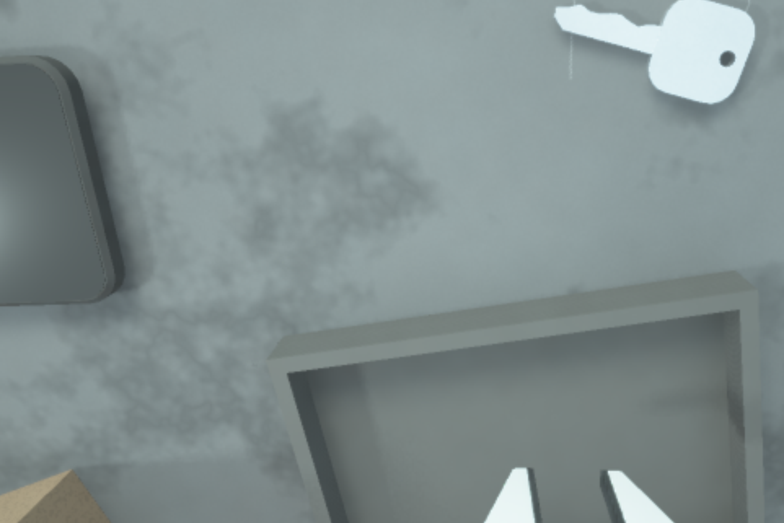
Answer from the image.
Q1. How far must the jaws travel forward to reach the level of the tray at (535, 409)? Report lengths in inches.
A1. 1

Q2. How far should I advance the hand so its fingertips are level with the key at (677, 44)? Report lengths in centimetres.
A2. 2

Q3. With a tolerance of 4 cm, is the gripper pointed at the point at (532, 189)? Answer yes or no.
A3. no

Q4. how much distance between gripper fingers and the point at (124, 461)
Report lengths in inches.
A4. 6

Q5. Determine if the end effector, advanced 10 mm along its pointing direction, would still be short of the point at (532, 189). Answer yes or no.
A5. yes

